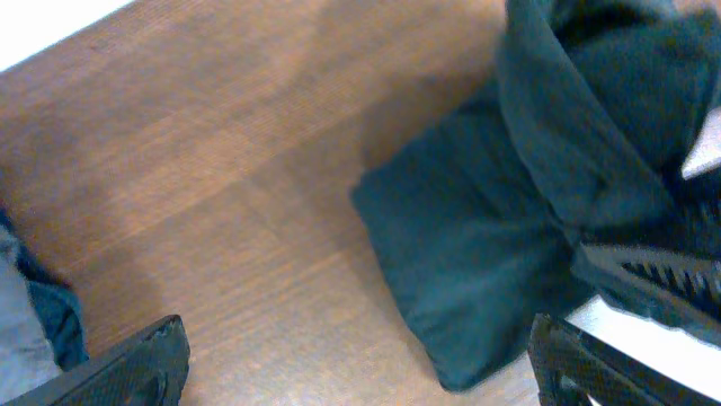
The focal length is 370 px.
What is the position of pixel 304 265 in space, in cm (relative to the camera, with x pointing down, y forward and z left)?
(4.6, 27.0, 4.2)

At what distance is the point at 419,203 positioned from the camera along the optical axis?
257 mm

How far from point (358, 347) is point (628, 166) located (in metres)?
0.21

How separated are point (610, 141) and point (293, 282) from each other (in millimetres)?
212

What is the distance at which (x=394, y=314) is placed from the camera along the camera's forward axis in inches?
10.74

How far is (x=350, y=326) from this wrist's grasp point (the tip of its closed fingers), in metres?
0.19

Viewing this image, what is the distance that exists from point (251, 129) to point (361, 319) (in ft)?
0.53

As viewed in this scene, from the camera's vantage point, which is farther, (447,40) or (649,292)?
(447,40)

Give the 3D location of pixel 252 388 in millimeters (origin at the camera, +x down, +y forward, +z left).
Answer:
(138, 271, 81)

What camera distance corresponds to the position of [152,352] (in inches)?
3.11

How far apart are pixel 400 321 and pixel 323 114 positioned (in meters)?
0.16

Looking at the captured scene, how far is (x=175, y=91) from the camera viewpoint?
26.5 cm

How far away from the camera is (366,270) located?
27.1 cm

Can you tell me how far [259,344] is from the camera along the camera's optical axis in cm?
27.1

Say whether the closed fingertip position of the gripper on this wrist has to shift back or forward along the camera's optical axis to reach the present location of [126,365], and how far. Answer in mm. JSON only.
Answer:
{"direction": "back", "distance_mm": 25}

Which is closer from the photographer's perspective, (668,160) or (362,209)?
(668,160)

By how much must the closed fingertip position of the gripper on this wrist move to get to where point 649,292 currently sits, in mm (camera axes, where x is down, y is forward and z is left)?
(1, 46, -114)

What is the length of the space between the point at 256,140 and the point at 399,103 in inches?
4.26

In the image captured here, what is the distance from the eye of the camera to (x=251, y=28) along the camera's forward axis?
26.5cm

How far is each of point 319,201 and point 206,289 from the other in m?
0.10

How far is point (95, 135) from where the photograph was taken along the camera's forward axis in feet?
0.87

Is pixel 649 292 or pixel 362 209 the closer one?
pixel 649 292

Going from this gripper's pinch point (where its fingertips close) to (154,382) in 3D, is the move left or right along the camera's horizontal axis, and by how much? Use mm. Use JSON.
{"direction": "left", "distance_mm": 45}

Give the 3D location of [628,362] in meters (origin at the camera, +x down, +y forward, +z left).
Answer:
(0.029, 0.066, -0.049)

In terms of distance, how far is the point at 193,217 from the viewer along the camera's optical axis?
26.7 centimetres
